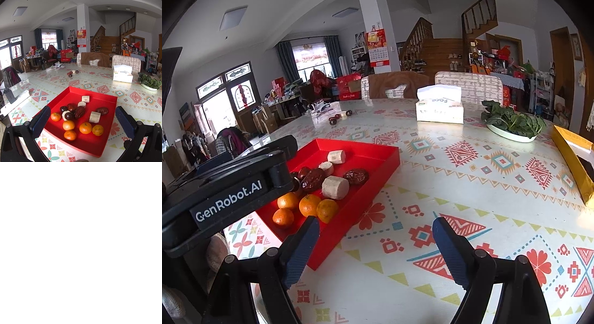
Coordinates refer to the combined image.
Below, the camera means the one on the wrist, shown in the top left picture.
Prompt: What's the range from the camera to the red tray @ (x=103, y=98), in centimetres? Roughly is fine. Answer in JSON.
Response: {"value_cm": 31}

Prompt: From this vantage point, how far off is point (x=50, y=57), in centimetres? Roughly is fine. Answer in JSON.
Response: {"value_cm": 336}

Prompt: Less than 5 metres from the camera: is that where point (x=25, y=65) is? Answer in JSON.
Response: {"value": true}

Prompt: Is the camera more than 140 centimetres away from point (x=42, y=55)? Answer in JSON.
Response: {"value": true}

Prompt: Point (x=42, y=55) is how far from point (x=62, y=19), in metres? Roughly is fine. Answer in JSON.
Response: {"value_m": 3.41}

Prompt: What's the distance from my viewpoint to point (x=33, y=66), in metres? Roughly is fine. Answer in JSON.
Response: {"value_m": 3.48}

